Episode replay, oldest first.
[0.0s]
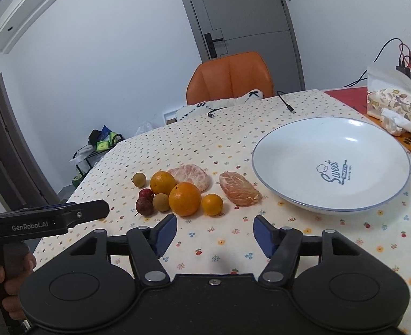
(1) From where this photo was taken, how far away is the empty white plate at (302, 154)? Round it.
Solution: about 11 inches
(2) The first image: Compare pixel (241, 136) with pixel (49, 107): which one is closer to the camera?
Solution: pixel (241, 136)
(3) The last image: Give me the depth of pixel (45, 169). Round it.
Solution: about 88 inches
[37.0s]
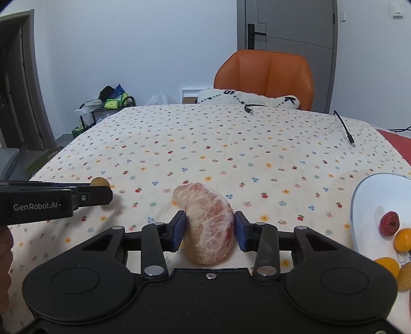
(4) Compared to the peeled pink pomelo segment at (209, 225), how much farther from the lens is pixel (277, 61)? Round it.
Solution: about 25 inches
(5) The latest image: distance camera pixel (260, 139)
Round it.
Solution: about 12 inches
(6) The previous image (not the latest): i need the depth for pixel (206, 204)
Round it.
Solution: about 9 inches
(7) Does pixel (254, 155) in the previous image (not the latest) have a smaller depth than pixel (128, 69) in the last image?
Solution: yep
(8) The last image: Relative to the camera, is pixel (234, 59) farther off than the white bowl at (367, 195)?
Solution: yep
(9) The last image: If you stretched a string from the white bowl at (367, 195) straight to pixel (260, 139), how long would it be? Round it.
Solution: about 8 inches
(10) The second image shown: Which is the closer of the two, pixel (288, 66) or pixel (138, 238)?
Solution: pixel (138, 238)
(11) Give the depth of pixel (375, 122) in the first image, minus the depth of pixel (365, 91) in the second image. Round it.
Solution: -24 inches
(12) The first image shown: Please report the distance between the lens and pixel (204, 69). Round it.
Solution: about 41 inches
